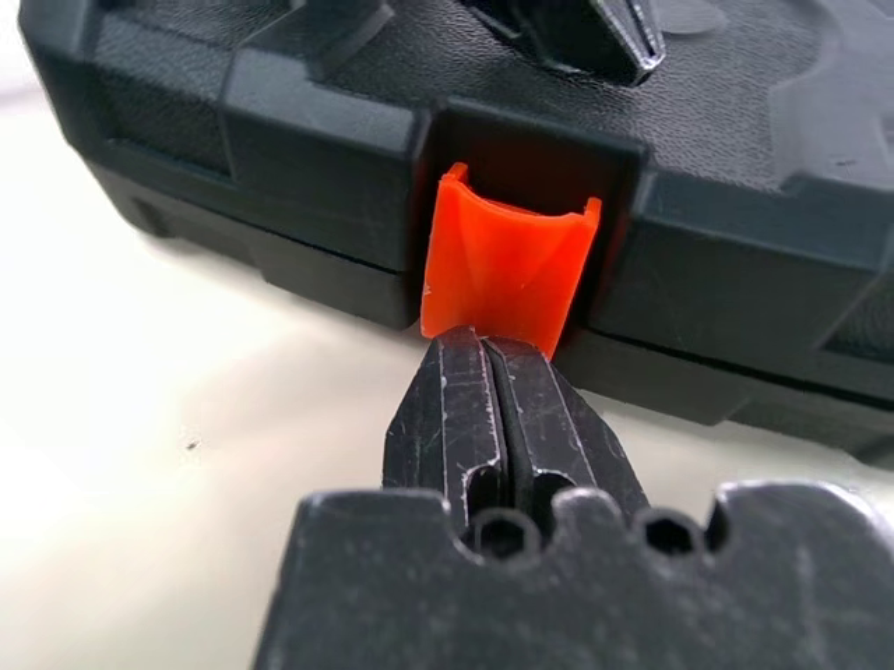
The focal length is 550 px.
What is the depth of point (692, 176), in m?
0.078
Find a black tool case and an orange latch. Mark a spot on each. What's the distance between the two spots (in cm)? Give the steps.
Black tool case: at (277, 133), depth: about 8.7 cm
Orange latch: at (504, 265), depth: about 8.3 cm
Offset in the image plane: about 4.2 cm
Depth offset = 8.7 - 8.3 = 0.4 cm
Distance = sqrt(offset in the image plane^2 + depth offset^2) = sqrt(4.2^2 + 0.4^2) = 4.2 cm
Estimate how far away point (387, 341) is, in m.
0.126
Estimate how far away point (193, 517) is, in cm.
10.6
